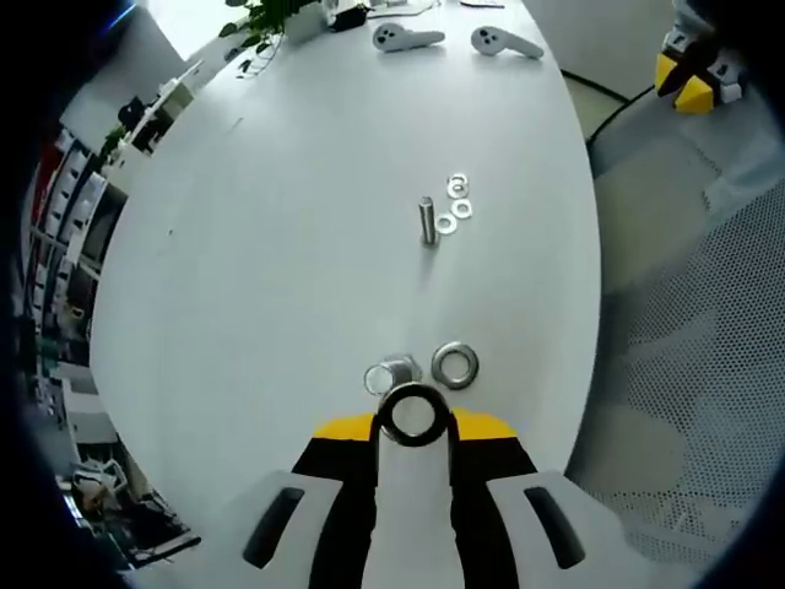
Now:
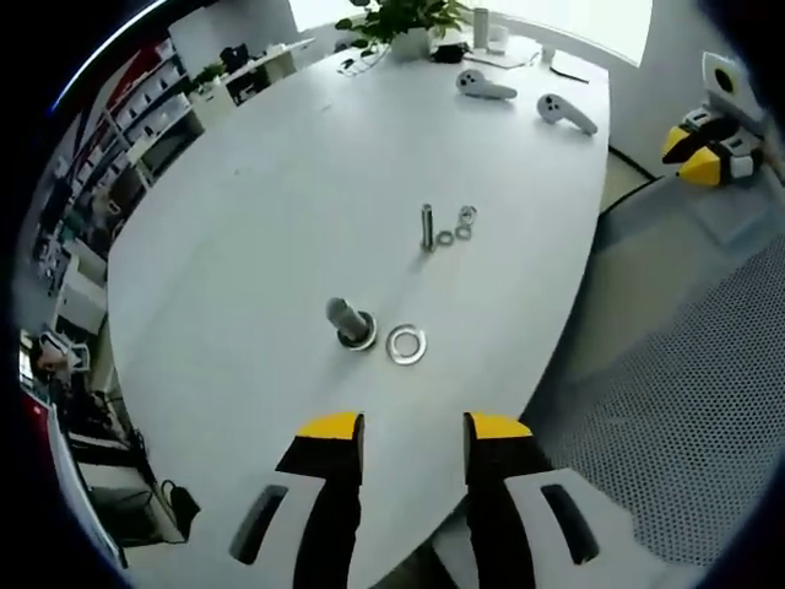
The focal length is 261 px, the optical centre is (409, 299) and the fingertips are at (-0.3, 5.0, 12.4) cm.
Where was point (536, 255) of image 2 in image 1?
[546, 210]
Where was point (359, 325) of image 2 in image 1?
[399, 368]
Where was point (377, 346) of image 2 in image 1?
[423, 379]
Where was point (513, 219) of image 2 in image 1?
[506, 175]
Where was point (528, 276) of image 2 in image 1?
[547, 237]
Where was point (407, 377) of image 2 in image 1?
[469, 399]
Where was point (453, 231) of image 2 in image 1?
[450, 213]
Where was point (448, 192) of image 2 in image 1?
[424, 170]
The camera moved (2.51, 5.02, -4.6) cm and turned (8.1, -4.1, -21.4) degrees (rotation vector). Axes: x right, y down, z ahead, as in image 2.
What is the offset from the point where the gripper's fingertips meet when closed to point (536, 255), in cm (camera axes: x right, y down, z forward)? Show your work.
Same point in image 1: (546, 210)
Lens distortion: significant, but it mostly cancels in the depth
Without the rotation = (546, 210) rotated by (-8.1, 4.1, 21.4) degrees = (584, 306)
Shift in y = 306 - 255 = 51 px
Pixels from centre = 306 - 299 = 7 px
Depth = (focal length × move down - pixels from centre × move ahead) / shift = (261 × 5.02 - 7 × (-4.6)) / 51 = (1310.22 - (-32.2)) / 51 = 1342.42 / 51 = 26.3 cm
Right of the camera ≈ 14.2 cm
Down from the camera ≈ -4.9 cm
Offset = (right, down, depth) - fingertips = (14.2, -4.9, 26.3) - (-0.3, 5.0, 12.4) = (14.5, -9.9, 13.9) cm
Would closing now pinch that exact spot? no
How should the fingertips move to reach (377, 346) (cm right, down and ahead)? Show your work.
Same point in image 1: (423, 379)
Lens distortion: small
Without the rotation = (423, 379) rotated by (-8.1, 4.1, 21.4) degrees = (404, 424)
Shift in y = 424 - 346 = 78 px
Pixels from centre = 424 - 299 = 125 px
Depth = (focal length × move down - pixels from centre × move ahead) / shift = (261 × 5.02 - 125 × (-4.6)) / 78 = (1310.22 - (-575)) / 78 = 1885.22 / 78 = 24.2 cm
Right of the camera = (x - centre x) × depth / focal length = (377 - 409) × 24.2 / 261 = -3.0 cm
Down from the camera = (y - centre y) × depth / focal length = (346 - 299) × 24.2 / 261 = 4.4 cm
Offset = (right, down, depth) - fingertips = (-3.0, 4.4, 24.2) - (-0.3, 5.0, 12.4) = (-2.7, -0.6, 11.8) cm
Would closing now pinch that exact spot? no
